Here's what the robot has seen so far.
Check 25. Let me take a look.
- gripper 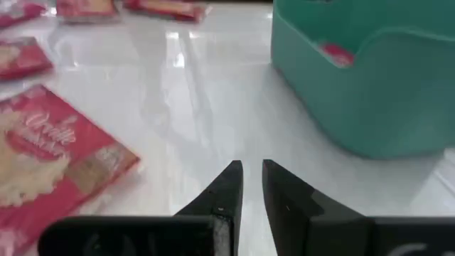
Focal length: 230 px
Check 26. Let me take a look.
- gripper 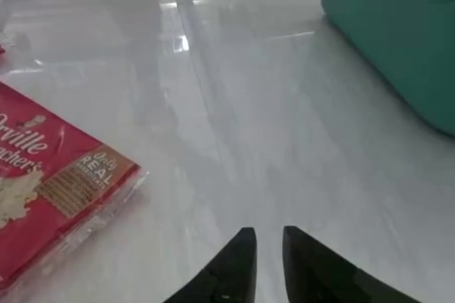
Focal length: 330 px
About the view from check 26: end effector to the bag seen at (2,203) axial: 5.4 centimetres
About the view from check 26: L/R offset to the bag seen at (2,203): left: 12.9 centimetres
